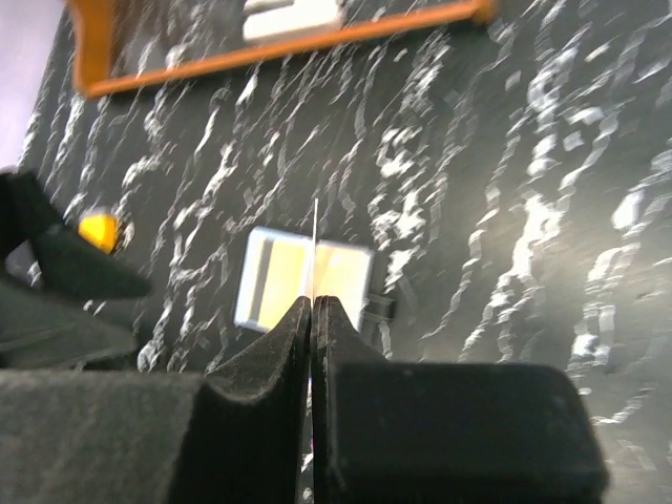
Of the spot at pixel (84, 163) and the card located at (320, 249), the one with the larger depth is the spot at pixel (84, 163).
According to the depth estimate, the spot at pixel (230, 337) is 17 inches from the camera.
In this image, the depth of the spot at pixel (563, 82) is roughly 12 inches.
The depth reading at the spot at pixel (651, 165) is 11 inches.
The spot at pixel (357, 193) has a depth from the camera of 15 inches.
